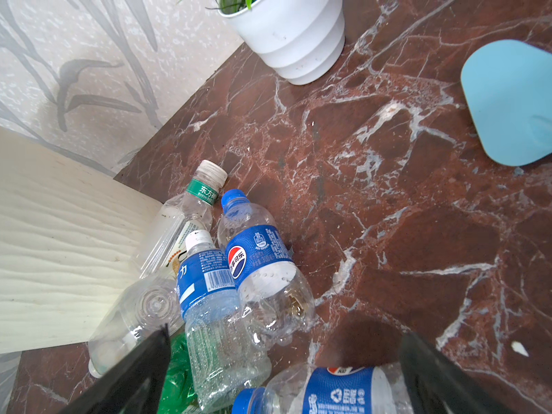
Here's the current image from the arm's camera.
- measured depth of point (374, 233): 8.0 in.
- which nearer the blue scoop at (533, 104) or the blue-labelled bottle at (335, 391): The blue-labelled bottle.
- more remote of point (334, 107) and point (514, 137): Point (334, 107).
- camera range to point (396, 337): 6.7 in.
- point (492, 306) depth: 5.8 in.
